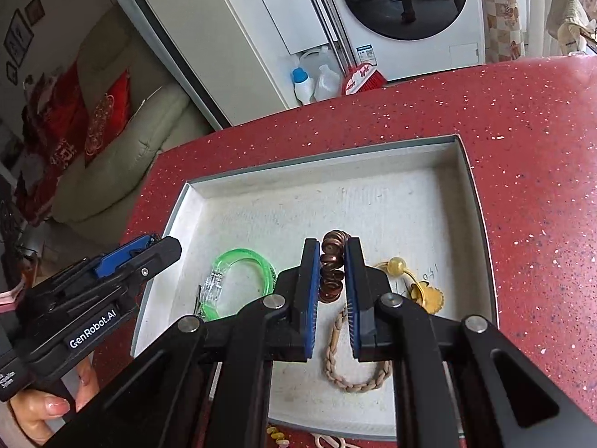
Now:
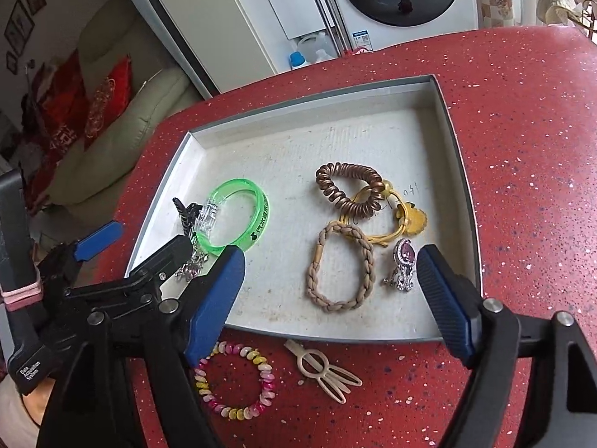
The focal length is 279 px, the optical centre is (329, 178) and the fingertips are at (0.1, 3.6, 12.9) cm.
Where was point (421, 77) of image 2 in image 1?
[445, 137]
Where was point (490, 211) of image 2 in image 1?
[511, 294]
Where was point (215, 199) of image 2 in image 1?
[219, 268]
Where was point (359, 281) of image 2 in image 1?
[377, 364]
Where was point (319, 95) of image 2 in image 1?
[332, 154]
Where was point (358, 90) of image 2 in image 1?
[375, 149]
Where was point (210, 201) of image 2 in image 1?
[214, 270]
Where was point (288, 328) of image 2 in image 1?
[305, 410]
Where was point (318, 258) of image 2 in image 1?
[335, 342]
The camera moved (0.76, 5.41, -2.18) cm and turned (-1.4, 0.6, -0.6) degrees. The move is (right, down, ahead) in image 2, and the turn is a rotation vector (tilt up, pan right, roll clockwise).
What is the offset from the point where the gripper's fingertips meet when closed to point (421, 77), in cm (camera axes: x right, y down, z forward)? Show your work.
Match in image 1: (445, 137)
Lens distortion: too large to triangulate
Depth ≈ 23.0 cm
Right of the camera ≈ 8.3 cm
Down from the camera ≈ -9.1 cm
From the fingertips = (right, down, depth) - fingertips = (8.3, -9.1, 23.0) - (0.1, 3.6, 12.9) = (8.2, -12.7, 10.1) cm
Between the fingers? no
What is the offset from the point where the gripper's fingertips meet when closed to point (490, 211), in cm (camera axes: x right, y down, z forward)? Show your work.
Match in image 1: (511, 294)
Lens distortion: too large to triangulate
Depth ≈ 17.5 cm
Right of the camera ≈ 11.6 cm
Down from the camera ≈ 2.3 cm
From the fingertips = (right, down, depth) - fingertips = (11.6, 2.3, 17.5) - (0.1, 3.6, 12.9) = (11.5, -1.3, 4.6) cm
Between the fingers? no
